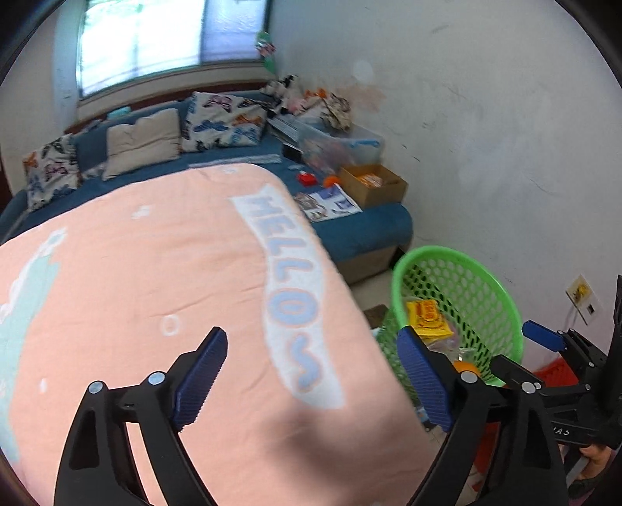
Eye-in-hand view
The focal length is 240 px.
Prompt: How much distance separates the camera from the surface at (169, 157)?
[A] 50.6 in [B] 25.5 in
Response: A

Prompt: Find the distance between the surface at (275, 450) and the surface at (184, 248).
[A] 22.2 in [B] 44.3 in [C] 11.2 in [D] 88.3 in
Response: C

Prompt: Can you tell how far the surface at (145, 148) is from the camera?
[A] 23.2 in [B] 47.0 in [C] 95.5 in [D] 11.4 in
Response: B

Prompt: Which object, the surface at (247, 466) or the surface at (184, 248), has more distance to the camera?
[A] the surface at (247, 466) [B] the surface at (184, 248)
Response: B

